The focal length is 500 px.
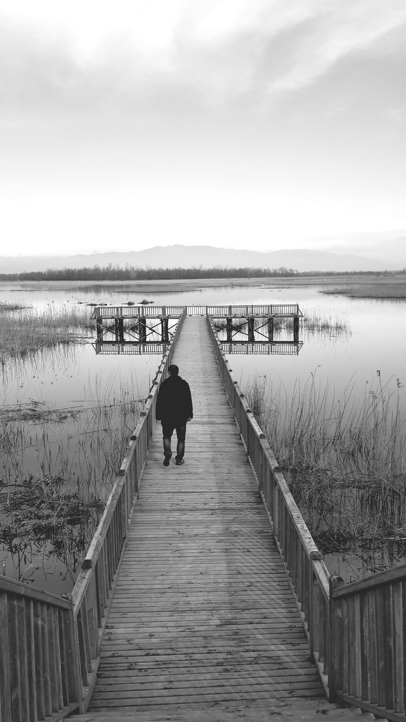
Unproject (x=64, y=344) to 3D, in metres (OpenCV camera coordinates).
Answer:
(-7.97, -0.95, 28.66)

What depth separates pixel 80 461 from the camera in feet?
36.5

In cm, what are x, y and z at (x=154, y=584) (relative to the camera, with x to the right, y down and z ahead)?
(-52, 238, 532)

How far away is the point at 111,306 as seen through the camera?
50469mm

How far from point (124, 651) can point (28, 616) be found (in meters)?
1.84

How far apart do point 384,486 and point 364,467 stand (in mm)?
1300

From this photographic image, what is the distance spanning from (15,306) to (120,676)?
4882 cm

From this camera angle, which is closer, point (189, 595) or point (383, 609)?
point (383, 609)

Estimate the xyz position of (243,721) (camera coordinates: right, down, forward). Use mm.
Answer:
(266, 2383, 3305)

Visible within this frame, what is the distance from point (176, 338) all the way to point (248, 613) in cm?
1667

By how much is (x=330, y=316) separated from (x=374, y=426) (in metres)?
27.3

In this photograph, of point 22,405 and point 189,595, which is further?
point 22,405

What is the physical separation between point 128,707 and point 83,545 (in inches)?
166

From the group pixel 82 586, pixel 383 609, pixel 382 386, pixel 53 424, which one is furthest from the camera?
pixel 382 386

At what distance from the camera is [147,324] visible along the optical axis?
41.8m

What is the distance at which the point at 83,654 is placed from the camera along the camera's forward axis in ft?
12.5

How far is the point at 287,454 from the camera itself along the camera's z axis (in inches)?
434

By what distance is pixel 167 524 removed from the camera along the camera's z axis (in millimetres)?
6555

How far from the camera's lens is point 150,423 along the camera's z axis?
987 cm

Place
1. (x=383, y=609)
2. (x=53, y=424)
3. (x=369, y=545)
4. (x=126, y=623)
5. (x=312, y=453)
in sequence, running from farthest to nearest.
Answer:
(x=53, y=424) > (x=312, y=453) > (x=369, y=545) > (x=126, y=623) > (x=383, y=609)

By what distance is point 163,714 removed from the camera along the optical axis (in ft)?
11.9

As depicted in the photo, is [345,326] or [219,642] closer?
[219,642]

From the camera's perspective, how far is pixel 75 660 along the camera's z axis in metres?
3.54
